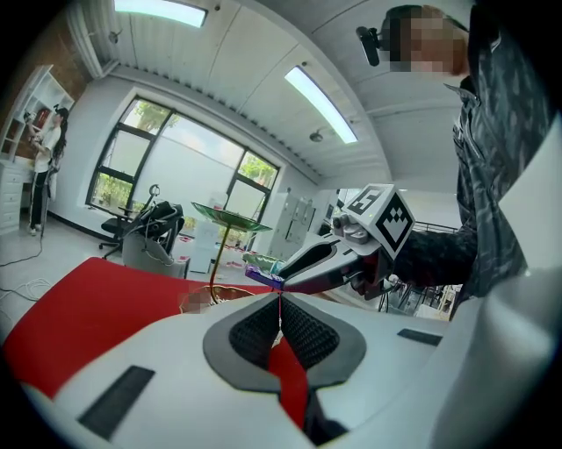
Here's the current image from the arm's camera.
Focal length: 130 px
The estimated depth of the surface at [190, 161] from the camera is 6.9 ft.
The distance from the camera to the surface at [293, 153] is 9.5 ft.
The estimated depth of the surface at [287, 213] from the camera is 8.8 ft.
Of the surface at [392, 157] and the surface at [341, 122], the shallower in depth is the surface at [341, 122].
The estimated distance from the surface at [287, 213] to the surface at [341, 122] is 6.0 ft.
